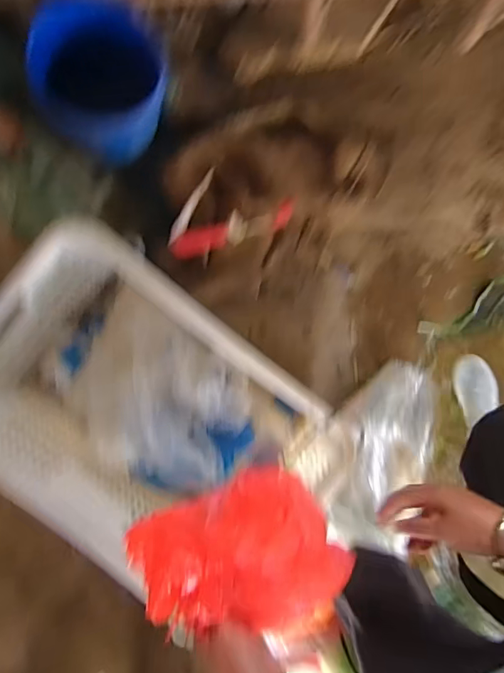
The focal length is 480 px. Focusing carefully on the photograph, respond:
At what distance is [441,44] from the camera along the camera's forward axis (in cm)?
122.9

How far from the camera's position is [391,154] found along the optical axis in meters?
1.232

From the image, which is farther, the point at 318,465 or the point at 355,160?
the point at 355,160

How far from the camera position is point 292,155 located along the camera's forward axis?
3.880ft

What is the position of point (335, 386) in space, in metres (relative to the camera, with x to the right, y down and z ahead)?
(0.222, 0.132, 1.270)

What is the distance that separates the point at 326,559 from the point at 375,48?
1246 millimetres

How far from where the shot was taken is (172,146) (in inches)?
47.69

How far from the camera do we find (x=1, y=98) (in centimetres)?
113.0

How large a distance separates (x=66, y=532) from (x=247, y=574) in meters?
0.594

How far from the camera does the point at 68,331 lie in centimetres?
117.1

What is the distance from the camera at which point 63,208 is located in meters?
1.190

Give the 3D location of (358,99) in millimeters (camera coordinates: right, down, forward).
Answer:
(276, -611, 1237)

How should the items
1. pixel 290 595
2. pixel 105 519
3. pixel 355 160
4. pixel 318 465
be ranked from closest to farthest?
pixel 290 595, pixel 318 465, pixel 105 519, pixel 355 160

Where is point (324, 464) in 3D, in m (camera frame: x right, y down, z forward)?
(0.149, 0.262, 0.983)

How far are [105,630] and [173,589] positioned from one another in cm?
108.0

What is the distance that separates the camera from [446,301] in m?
1.295

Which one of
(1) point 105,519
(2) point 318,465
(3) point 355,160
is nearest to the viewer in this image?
(2) point 318,465

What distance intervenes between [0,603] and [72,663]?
0.874 ft

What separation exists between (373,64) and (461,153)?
1.076 feet

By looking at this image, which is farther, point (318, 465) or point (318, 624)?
point (318, 624)

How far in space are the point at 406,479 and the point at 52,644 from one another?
1.089m

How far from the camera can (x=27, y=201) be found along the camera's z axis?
1144 mm

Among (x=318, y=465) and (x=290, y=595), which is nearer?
(x=290, y=595)
